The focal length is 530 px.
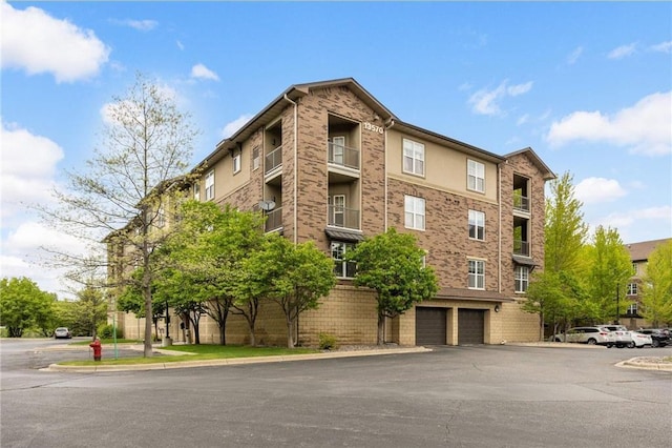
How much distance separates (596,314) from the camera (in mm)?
33781

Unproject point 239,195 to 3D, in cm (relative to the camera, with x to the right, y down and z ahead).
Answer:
(-566, -170, 3144)

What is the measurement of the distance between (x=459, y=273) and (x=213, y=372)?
63.6 feet

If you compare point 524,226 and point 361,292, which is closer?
point 361,292

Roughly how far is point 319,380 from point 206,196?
24.9 metres

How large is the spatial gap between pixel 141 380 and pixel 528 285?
1107 inches

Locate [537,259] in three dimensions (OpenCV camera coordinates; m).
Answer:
(14.15, 2.48, 37.59)

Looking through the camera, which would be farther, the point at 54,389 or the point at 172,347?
the point at 172,347

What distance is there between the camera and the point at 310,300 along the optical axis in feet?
75.4

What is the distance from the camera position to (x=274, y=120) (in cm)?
2778

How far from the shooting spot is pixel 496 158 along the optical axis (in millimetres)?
34656

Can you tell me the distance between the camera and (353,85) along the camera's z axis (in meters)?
27.5

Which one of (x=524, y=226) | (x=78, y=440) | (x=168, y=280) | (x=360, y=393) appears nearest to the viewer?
(x=78, y=440)

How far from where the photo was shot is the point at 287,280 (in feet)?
72.5

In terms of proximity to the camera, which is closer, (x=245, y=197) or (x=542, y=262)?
(x=245, y=197)

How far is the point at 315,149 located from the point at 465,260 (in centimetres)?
1233

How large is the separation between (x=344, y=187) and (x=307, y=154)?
3.63 meters

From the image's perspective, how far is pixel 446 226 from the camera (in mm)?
31672

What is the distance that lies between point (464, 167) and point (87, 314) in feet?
114

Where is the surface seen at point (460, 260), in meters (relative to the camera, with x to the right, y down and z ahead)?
(7.46, 2.17, 32.03)

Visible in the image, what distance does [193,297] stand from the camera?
25.7 meters

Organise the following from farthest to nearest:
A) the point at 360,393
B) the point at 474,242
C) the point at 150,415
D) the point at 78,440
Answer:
the point at 474,242 → the point at 360,393 → the point at 150,415 → the point at 78,440

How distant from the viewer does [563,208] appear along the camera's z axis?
142 ft
